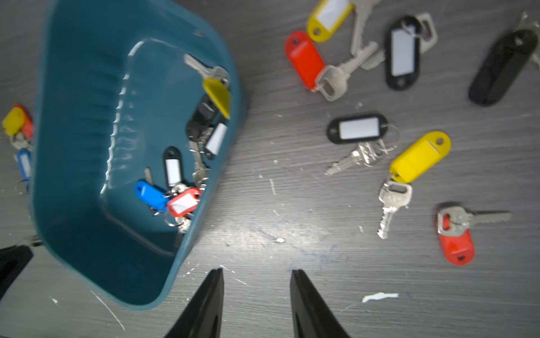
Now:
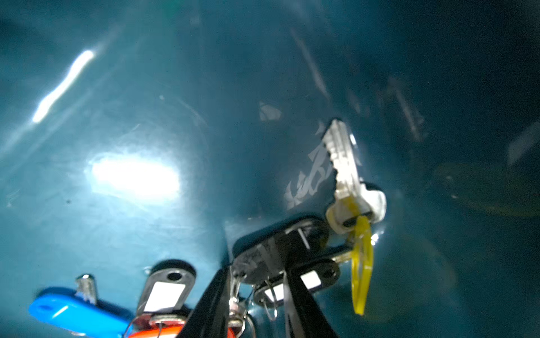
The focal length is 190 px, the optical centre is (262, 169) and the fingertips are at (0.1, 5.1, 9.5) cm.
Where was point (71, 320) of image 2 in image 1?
[149, 199]
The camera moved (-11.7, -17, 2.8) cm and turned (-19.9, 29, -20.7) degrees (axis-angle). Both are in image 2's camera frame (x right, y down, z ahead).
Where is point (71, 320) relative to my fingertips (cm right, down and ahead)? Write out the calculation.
In image 1: (149, 199)
Lens distortion: small
With the camera's turn undone = (149, 199) rotated by (19.9, -29, 20.7) degrees = (-71, 24)
Disparity in y = 24 - 320 = -296 px
Pixels from centre = 24 - 169 = -145 px
Depth = (focal length * move down - pixels from centre * move ahead) / disparity = (190 * (-17) - (-145) * 2.8) / (-296) = (-3230 - (-406)) / (-296) = -2824 / (-296) = 9.5 cm
Right of the camera ≈ -9.7 cm
Down from the camera ≈ 7.1 cm
Offset = (right, down, depth) - fingertips = (-9.7, 7.1, 9.5) - (0.1, 5.1, 9.5) = (-9.8, 2.0, 0.0) cm
If I closed now, would that point be between the fingertips? no
